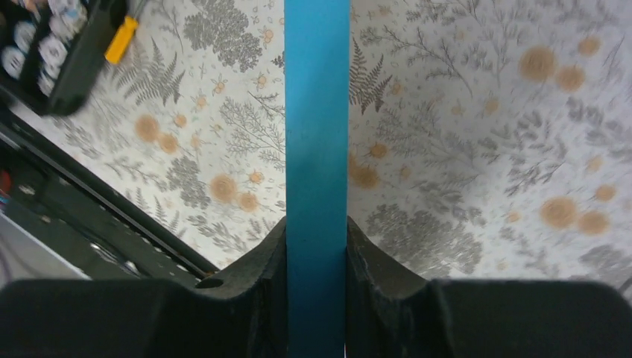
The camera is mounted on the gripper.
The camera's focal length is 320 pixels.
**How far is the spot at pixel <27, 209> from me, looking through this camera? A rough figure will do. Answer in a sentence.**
The depth of the spot at pixel <27, 209> is 532 mm.

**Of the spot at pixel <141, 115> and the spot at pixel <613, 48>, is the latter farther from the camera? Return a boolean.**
False

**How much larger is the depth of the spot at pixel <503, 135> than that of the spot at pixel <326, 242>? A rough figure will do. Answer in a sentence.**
The camera's distance to the spot at pixel <503, 135> is greater than its distance to the spot at pixel <326, 242> by 282 mm.

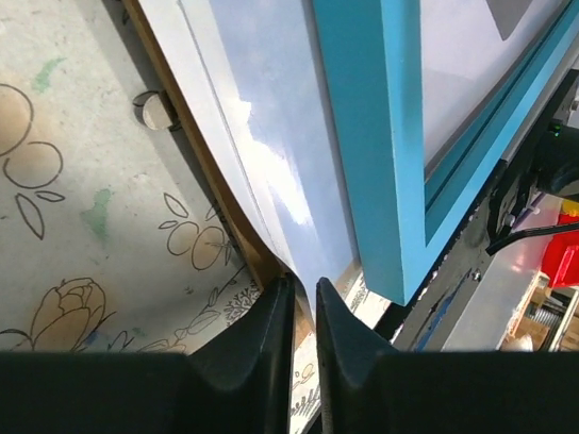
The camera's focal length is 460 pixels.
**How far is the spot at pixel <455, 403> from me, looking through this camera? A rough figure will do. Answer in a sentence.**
The depth of the spot at pixel <455, 403> is 31 mm.

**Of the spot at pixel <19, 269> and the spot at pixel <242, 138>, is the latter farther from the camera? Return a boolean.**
True

